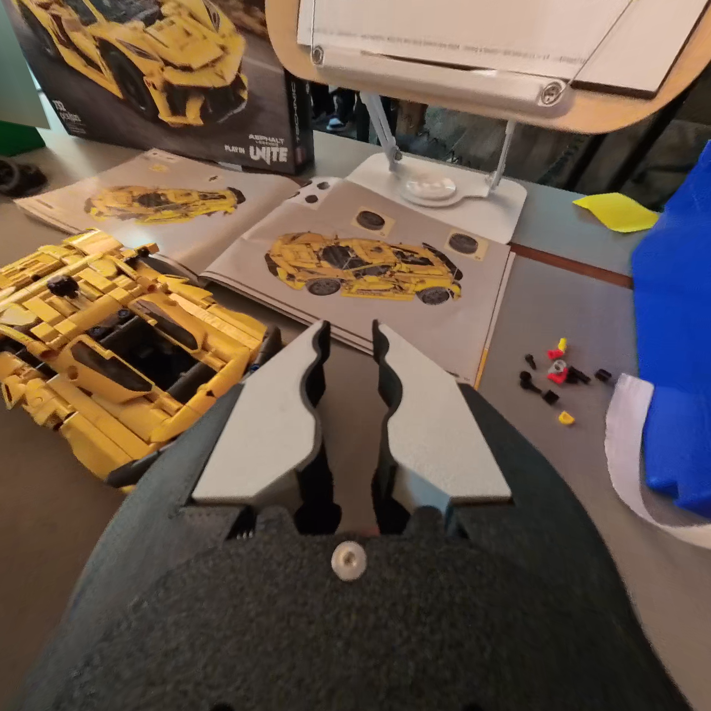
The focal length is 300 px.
> Which is farther out, the instruction booklet @ <384, 307> or the yellow scrap @ <615, 215>?
(A) the yellow scrap
(B) the instruction booklet
A
> Between the blue bin @ <677, 346> and the surface at <399, 674>, what's the distance?
(A) 27.1cm
(B) 49.7cm
A
> the depth at the surface at <342, 476>?
(A) 27.3cm
(B) 18.8cm
B
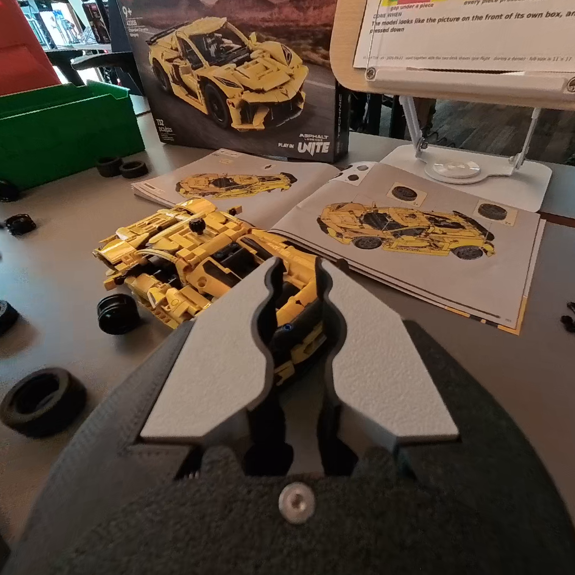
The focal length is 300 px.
> Which is farther out, the surface at <398, 106> or the car @ <199, 264>?
(A) the car @ <199, 264>
(B) the surface at <398, 106>
B
> Between the surface at <121, 7> and the car @ <199, 264>, what's the distance?
(A) 132.3cm
(B) 35.8cm
(C) 55.4cm
(D) 85.6cm
C
> the depth at the surface at <193, 307>?
(A) 66.8cm
(B) 38.9cm
(C) 22.6cm
C
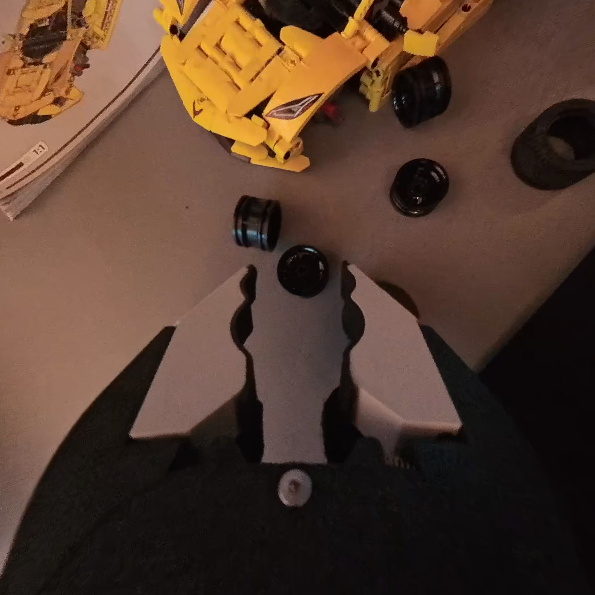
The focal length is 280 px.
> Which is farther out, the surface at <359, 293> or the black tire @ <566, 144>?
(A) the surface at <359, 293>
(B) the black tire @ <566, 144>
B
> Between the surface at <430, 117> and the black tire @ <566, 144>, what's the distance?
(A) 8.4cm
(B) 5.1cm
A
> the depth at the surface at <106, 293>?
(A) 10.2cm
(B) 2.9cm
(C) 5.5cm
(D) 19.2cm
D
